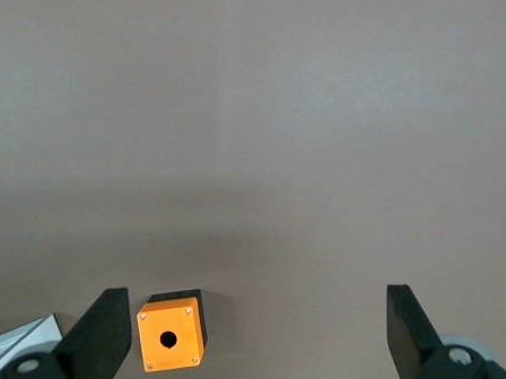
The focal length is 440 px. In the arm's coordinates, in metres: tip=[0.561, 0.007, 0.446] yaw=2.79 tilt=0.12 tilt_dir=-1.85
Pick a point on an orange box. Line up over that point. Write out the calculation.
Orange box: at (169, 320)
Spot straight below the gripper: (279, 176)
Gap right in the image ≈ -0.141 m
Gap up in the image ≈ -0.176 m
Image right, in the arm's axes = (cos(yaw), sin(yaw)) = (cos(2.79), sin(2.79)) = (-0.939, 0.344)
Image up, in the arm's axes = (-sin(yaw), cos(yaw)) = (-0.344, -0.939)
Move = gap right × image right + gap up × image up = -0.141 × (-0.939, 0.344) + (-0.176) × (-0.344, -0.939) = (0.193, 0.117) m
New position = tip + move = (0.561, 0.007) + (0.193, 0.117) = (0.754, 0.124) m
Length of the move = √(0.193² + 0.117²) = 0.226 m
Lined up before the move (within 0.02 m)? 0.226 ≥ 0.02, so no
